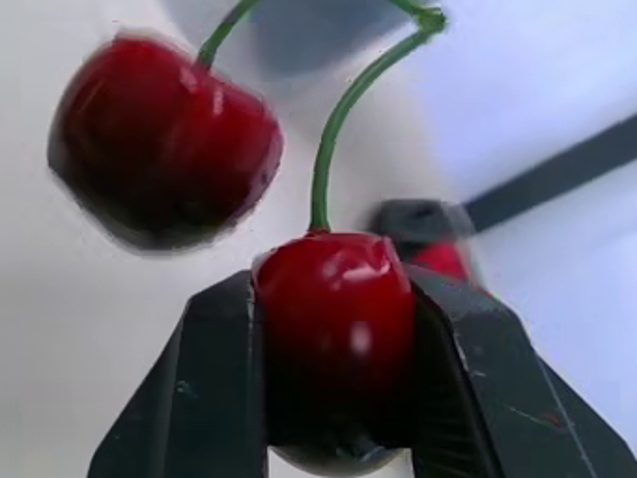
<question>Please report the distance between the lens and the spot at (421,394). Use millimetres. Format: JSON</question>
<answer>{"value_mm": 82}</answer>
<question>Please report the distance between the lens and the spot at (408,215). Use millimetres. Format: JSON</question>
<answer>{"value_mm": 478}</answer>
<question>Please report the distance between the lens and the spot at (346,417). Use millimetres. Format: JSON</question>
<answer>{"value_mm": 82}</answer>
<question>Please report the distance between the lens and the spot at (383,351). Use millimetres. Format: JSON</question>
<answer>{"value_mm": 81}</answer>
